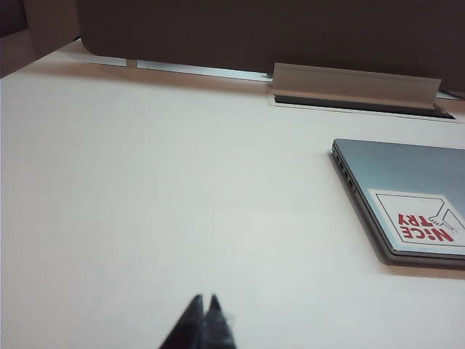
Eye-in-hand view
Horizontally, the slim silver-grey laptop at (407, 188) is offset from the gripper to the right.
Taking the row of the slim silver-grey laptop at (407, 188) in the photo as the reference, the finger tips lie below it.
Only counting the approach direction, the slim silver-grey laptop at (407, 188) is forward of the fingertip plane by 272 millimetres.
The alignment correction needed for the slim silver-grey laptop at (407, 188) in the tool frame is 206 millimetres right and 124 millimetres down.
